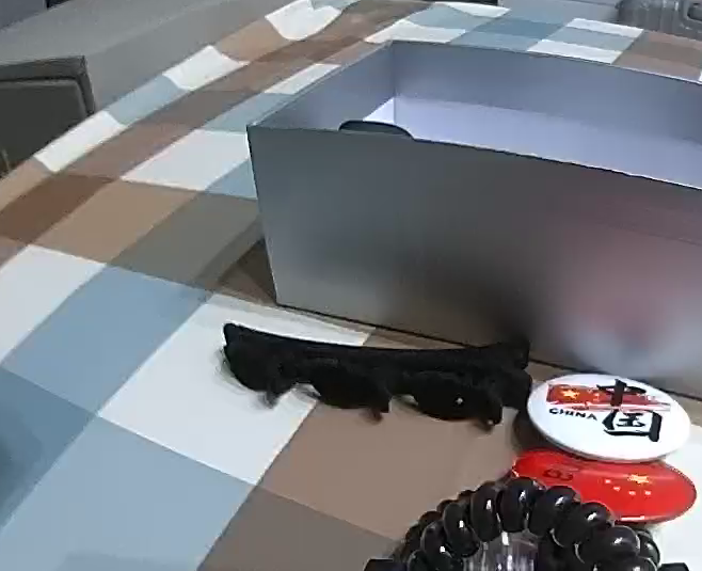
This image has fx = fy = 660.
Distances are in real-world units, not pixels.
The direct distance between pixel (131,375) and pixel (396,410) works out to 88 millimeters.
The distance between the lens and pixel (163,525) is 154 millimeters.
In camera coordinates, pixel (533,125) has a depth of 246 millimeters.
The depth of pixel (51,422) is 191 millimeters.
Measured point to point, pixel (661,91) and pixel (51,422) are 235 millimeters apart.
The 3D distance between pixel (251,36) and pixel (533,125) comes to 350 millimeters.
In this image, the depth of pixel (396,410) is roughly 176 millimeters.
